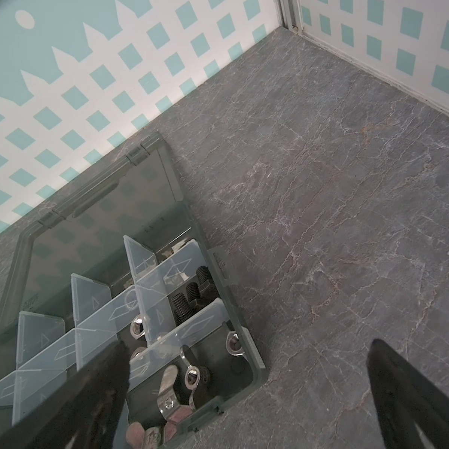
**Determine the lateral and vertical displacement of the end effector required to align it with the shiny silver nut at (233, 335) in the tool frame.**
Left 0.012 metres, down 0.103 metres

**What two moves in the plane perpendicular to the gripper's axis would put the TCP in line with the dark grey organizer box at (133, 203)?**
Left 0.177 metres, down 0.075 metres

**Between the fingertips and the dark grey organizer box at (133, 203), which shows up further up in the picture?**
The dark grey organizer box at (133, 203)

